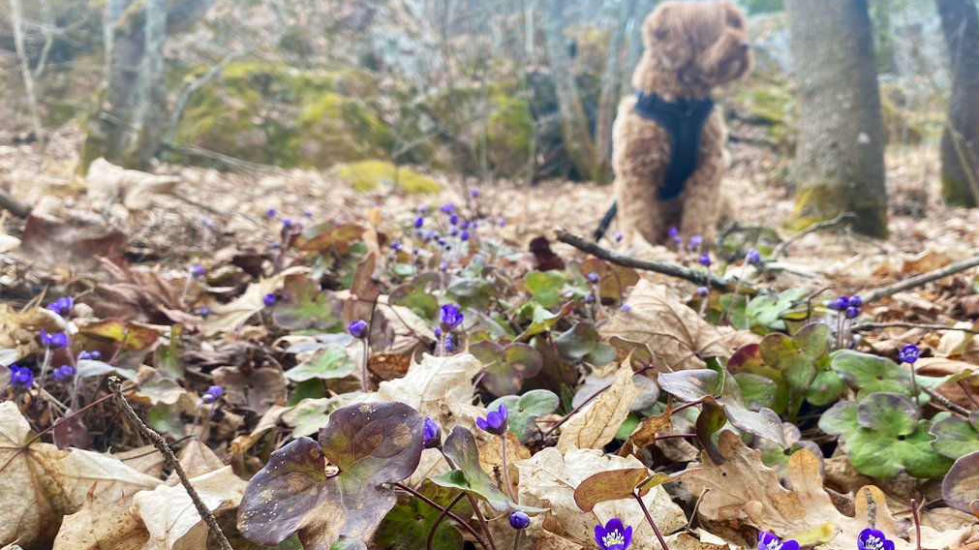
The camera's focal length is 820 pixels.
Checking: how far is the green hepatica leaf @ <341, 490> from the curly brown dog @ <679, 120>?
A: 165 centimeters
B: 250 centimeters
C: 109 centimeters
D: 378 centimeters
C
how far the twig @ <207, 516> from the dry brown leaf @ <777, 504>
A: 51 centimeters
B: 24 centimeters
B
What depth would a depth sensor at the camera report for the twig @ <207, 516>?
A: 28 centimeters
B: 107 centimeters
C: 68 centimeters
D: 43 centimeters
A
